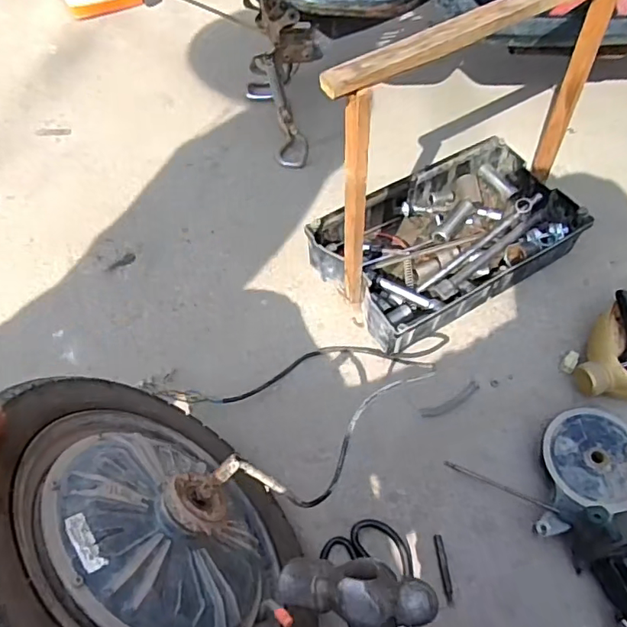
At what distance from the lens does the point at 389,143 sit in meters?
0.928

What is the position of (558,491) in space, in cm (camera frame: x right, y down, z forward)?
(28.1, 20.4, 58.9)

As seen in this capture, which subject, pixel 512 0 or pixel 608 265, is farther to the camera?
pixel 608 265

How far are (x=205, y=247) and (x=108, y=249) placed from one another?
143 millimetres

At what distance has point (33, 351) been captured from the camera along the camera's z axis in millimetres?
721

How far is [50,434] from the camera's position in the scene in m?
0.433

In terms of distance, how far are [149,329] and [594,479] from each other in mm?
597

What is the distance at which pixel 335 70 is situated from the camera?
466 millimetres

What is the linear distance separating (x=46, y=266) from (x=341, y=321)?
0.447 metres

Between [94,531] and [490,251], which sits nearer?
[94,531]

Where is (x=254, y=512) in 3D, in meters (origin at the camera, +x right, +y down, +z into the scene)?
(-0.062, 0.212, 0.555)

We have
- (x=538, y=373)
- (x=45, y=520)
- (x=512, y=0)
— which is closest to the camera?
(x=45, y=520)

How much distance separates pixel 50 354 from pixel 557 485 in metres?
0.662

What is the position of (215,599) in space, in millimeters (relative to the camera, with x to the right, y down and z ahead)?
(-76, 224, 406)

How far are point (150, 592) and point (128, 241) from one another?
57.2 cm

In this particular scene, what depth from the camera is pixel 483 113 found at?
3.087ft

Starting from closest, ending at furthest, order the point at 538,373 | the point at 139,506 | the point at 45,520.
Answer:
the point at 45,520 < the point at 139,506 < the point at 538,373

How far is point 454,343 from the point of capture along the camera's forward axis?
72.7 cm

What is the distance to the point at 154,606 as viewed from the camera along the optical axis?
1.203 feet

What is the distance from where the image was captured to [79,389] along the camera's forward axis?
1.605 ft

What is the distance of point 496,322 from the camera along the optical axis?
74.5 cm

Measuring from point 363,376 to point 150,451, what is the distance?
318 mm

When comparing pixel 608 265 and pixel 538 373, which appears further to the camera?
pixel 608 265
